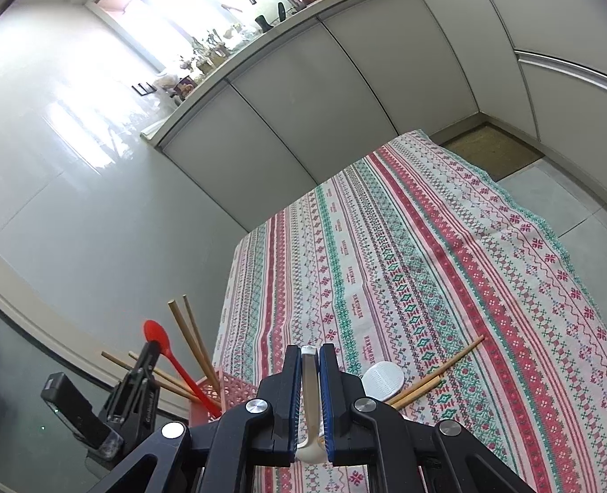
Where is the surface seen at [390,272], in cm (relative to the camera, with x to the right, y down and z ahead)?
(12.2, 3.5, 37.3)

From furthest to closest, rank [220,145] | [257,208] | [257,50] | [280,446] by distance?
1. [257,208]
2. [220,145]
3. [257,50]
4. [280,446]

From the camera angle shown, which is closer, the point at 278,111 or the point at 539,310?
the point at 539,310

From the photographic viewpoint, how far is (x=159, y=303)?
679 millimetres

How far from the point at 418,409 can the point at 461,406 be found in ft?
0.157

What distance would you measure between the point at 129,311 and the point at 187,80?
1370 millimetres

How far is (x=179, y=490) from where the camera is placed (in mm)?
39

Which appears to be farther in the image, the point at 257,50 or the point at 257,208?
the point at 257,208

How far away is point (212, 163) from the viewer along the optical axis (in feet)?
3.501

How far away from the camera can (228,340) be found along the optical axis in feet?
1.696

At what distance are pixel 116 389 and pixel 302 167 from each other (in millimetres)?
1021

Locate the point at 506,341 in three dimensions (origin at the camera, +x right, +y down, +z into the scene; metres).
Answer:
(0.212, 0.091, 0.215)

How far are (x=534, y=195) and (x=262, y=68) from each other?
1000mm

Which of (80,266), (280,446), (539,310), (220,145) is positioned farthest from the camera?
(220,145)

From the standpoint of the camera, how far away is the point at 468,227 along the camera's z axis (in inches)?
13.33

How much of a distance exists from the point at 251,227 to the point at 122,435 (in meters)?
1.152

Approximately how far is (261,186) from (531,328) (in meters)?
1.086

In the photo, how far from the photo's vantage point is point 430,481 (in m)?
0.044

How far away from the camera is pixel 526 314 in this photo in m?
0.217

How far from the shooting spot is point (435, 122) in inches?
38.25

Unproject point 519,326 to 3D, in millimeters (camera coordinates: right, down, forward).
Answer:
(231, 77, 216)

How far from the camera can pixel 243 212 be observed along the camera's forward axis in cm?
122.5

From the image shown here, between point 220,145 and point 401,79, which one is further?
point 220,145
